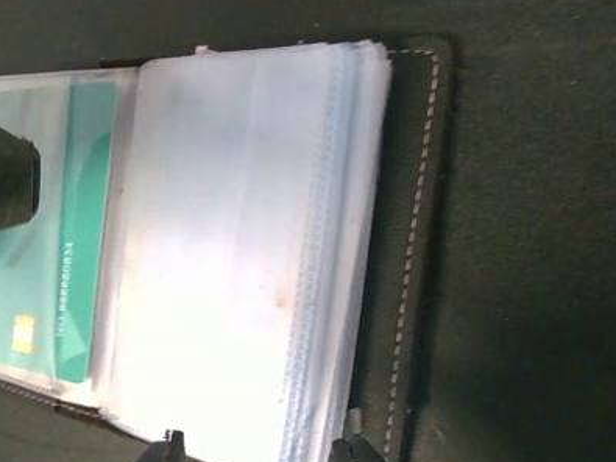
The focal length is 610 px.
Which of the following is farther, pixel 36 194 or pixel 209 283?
pixel 209 283

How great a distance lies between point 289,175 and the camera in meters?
0.138

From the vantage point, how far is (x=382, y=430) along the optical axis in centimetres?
13.1

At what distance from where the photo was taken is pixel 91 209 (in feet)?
0.542

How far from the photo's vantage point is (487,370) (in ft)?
0.407

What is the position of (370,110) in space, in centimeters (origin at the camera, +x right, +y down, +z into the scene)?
(1.3, -2.5, 12.9)

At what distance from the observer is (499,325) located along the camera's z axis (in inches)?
4.88

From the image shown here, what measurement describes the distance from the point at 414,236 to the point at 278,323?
35mm

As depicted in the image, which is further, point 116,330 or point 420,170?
point 116,330

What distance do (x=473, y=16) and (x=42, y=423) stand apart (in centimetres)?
16.1

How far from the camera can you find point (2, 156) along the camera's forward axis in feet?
0.373

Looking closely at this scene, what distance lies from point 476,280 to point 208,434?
70mm

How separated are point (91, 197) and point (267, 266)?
0.199 feet

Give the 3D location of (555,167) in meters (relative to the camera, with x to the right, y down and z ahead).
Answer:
(0.047, -0.012, 0.123)

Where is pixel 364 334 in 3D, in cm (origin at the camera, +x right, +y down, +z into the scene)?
(1.2, 2.3, 13.5)

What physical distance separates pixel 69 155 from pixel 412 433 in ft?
0.390

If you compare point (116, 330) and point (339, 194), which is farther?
point (116, 330)

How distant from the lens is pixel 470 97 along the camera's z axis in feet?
0.430

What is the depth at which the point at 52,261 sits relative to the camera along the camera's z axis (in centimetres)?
16.9

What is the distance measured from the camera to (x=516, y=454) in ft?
0.395

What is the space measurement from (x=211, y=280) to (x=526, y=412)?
73mm
